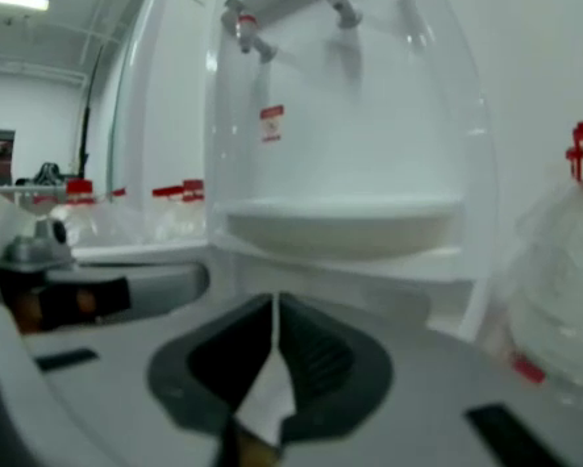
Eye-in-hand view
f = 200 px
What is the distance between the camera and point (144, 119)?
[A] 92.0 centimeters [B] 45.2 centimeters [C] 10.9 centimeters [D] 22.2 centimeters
B
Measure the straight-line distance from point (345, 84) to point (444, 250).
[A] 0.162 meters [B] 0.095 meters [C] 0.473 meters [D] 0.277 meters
A
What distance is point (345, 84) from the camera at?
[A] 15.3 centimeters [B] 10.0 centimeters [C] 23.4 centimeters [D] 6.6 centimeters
A
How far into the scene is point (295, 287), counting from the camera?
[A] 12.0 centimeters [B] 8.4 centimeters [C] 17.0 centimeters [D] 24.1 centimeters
D
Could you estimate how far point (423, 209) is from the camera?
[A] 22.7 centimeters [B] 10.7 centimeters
B
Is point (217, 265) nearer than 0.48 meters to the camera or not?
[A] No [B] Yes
B
